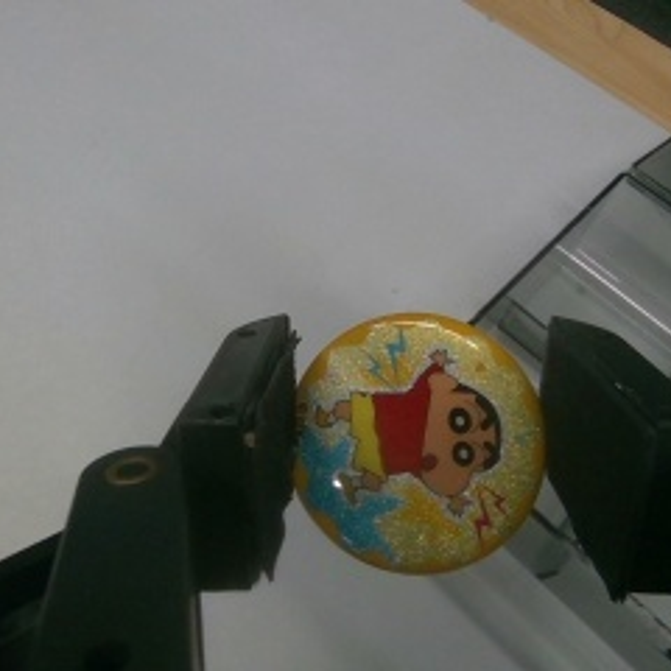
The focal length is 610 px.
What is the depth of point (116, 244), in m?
0.226
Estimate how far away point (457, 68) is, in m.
0.300
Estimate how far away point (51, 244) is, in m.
0.223
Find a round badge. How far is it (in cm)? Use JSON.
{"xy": [417, 403], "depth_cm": 8.8}
